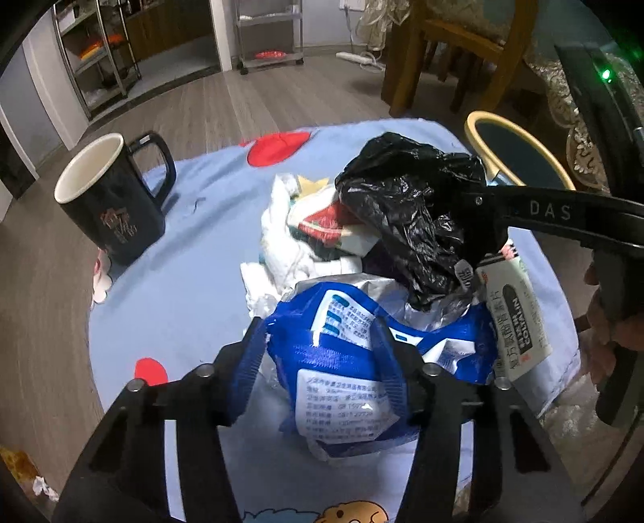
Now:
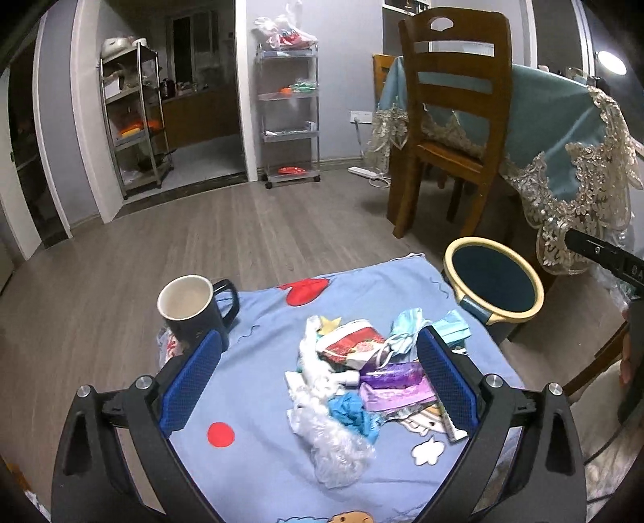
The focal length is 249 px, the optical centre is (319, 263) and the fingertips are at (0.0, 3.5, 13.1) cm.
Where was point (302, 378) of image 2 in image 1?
[267, 273]
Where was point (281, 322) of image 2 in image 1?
[238, 187]
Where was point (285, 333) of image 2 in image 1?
[243, 204]
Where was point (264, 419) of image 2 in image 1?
[208, 349]
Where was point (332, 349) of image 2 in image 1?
[315, 221]
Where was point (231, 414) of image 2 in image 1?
[161, 341]
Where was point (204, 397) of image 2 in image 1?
[128, 317]
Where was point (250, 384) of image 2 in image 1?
[189, 288]
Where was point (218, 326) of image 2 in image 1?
[145, 207]
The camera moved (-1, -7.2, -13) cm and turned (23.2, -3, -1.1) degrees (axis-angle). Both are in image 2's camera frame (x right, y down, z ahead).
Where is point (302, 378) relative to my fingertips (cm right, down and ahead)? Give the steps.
Same point in image 1: (267, 273)
Lens distortion: small
With the camera's turn undone = (267, 273) rotated by (-23.2, 3, 1.1) degrees = (275, 380)
Disparity in x = 275 − 302 = -27 px
Pixels from centre = 275 − 319 = -44 px
Depth = (focal length × move right − pixels from centre × move ahead) / disparity = (249 × (-1) − (-44) × (-13)) / (-27) = (-249 − 572) / (-27) = -821 / (-27) = 30.4 cm
Right of the camera ≈ -2.2 cm
Down from the camera ≈ 15.3 cm
Offset = (right, down, depth) − fingertips = (-2.2, 15.3, 30.4) − (0.0, 3.5, 13.1) = (-2.2, 11.8, 17.3) cm
Between the fingers? no
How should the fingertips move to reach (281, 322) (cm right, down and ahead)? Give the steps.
Same point in image 1: (238, 187)
Lens distortion: too large to triangulate
Depth by eye ≈ 38.6 cm
Right of the camera ≈ -5.9 cm
Down from the camera ≈ 9.4 cm
Offset = (right, down, depth) − fingertips = (-5.9, 9.4, 38.6) − (0.0, 3.5, 13.1) = (-5.9, 5.9, 25.5) cm
Between the fingers? no
